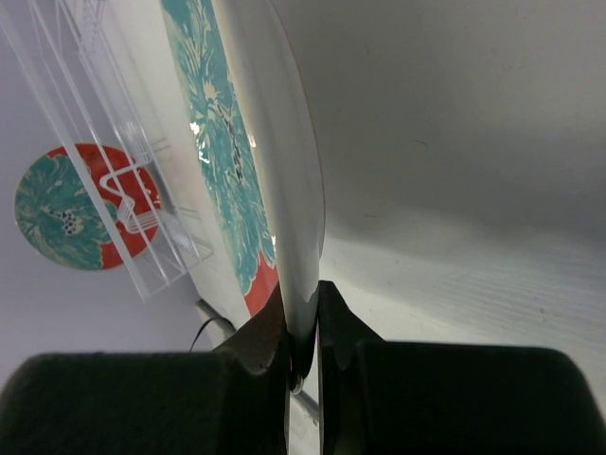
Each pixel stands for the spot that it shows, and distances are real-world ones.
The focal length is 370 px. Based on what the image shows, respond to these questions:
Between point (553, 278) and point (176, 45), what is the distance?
0.736 ft

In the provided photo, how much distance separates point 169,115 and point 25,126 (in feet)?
1.503

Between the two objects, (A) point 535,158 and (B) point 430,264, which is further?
(B) point 430,264

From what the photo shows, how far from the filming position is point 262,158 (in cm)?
8.4

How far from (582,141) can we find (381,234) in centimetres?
11.0

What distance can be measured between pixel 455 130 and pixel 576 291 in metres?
0.072

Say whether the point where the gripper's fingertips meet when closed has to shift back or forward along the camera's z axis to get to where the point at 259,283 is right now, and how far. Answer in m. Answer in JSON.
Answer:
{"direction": "forward", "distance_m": 0.060}

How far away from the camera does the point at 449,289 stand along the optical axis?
0.181m

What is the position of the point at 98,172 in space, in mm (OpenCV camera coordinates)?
(-332, -92, 584)

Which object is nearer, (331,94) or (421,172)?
(421,172)

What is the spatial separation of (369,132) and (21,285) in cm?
83.2

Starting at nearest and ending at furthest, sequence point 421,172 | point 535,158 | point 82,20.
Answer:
point 535,158 → point 421,172 → point 82,20

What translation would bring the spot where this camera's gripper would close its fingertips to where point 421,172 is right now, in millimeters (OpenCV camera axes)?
(53, -49, 16)

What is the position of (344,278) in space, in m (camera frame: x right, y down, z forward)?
(0.026, 0.034, 0.264)

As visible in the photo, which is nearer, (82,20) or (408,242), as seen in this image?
(408,242)

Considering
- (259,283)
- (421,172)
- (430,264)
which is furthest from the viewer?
(259,283)

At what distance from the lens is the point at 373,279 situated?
23.3cm

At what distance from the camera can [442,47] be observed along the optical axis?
13.3 centimetres

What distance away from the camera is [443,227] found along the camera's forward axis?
0.551 feet

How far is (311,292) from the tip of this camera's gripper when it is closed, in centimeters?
4.2

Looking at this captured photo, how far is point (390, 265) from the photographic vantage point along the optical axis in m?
0.213

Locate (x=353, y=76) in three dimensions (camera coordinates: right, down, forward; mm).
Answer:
(22, -72, 174)

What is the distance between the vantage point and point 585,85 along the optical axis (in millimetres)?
103

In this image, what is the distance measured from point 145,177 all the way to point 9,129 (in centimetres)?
31.8

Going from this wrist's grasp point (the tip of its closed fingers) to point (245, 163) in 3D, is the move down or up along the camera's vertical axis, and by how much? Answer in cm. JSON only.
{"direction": "up", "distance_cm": 5.7}

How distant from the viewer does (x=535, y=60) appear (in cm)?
11.0

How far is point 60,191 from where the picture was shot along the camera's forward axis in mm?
591
